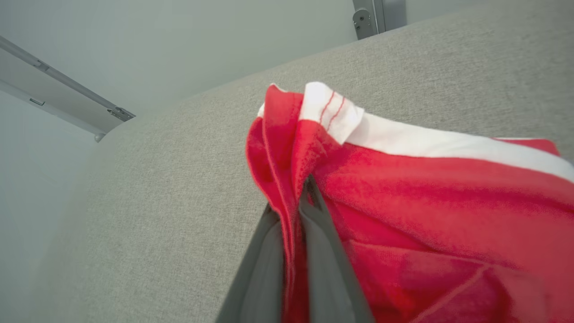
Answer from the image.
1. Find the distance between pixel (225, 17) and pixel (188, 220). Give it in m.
0.486
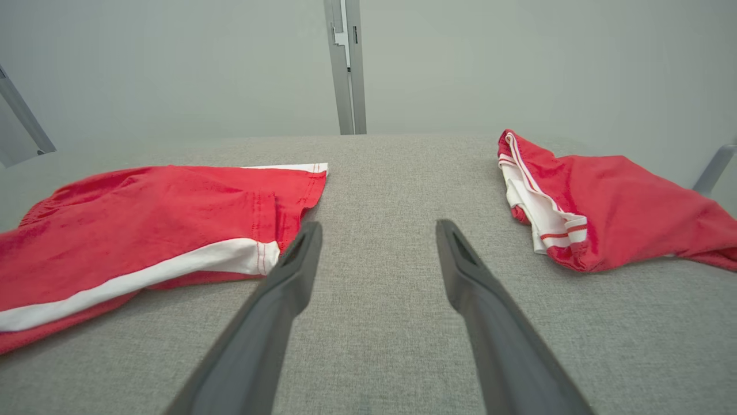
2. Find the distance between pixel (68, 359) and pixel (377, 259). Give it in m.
0.234
